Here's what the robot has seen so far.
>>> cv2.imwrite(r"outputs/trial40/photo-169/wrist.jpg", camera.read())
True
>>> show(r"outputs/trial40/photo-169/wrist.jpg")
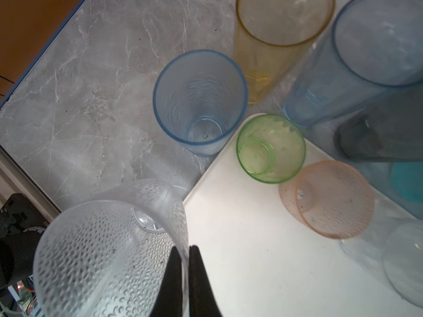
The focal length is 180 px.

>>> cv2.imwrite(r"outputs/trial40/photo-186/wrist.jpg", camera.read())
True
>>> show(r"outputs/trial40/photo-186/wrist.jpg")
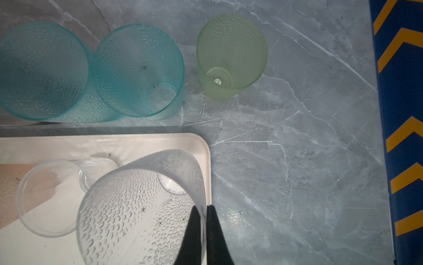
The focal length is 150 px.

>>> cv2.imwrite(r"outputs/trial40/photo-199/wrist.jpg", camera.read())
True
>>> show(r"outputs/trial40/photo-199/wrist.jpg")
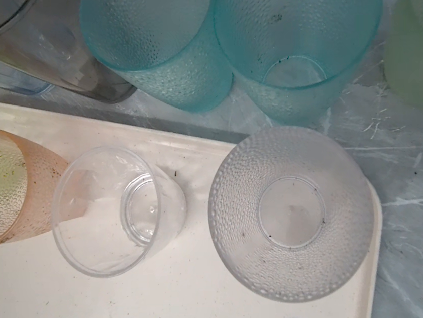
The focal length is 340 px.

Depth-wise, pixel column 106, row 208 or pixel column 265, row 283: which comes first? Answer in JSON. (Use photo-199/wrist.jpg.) {"value": "pixel column 265, row 283"}
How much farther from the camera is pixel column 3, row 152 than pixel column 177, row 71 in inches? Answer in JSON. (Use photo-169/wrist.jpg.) {"value_in": 4.8}
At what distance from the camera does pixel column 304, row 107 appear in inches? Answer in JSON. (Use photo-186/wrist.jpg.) {"value_in": 10.5}
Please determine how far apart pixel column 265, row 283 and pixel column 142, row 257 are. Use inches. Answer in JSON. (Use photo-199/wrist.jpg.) {"value_in": 3.0}
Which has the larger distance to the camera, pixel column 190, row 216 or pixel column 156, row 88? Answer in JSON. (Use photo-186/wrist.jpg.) {"value": "pixel column 156, row 88"}
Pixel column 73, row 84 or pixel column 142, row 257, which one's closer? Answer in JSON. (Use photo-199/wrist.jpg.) {"value": "pixel column 142, row 257"}
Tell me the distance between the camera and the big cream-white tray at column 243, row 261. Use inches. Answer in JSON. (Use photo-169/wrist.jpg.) {"value_in": 10.5}
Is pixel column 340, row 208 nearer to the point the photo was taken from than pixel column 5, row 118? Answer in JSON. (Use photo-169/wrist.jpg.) {"value": true}
